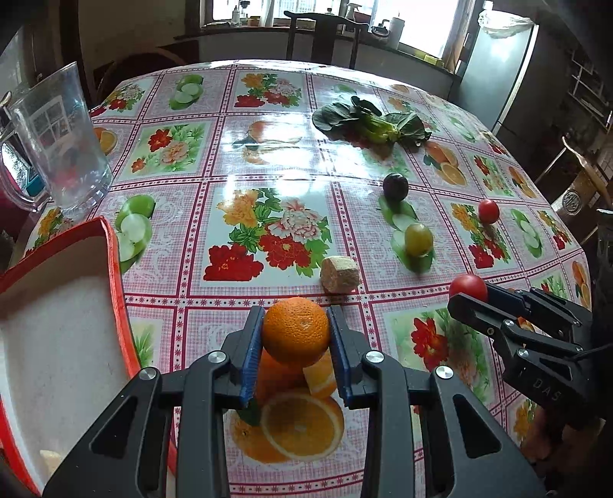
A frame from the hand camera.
Pixel (422, 270) appears at a camera distance of 7 inches.
Of pixel (380, 193) and pixel (234, 228), the camera is closer to pixel (234, 228).
In the real scene, pixel (240, 96) and pixel (140, 231) are separated by 9 inches, point to point.
Measured from the camera, the closer of pixel (140, 231) and pixel (344, 161) is pixel (140, 231).
The offset in depth of pixel (240, 96) relative to pixel (467, 243) is 3 inches.
The vector from pixel (380, 193) to pixel (234, 228) has a length of 6 inches.
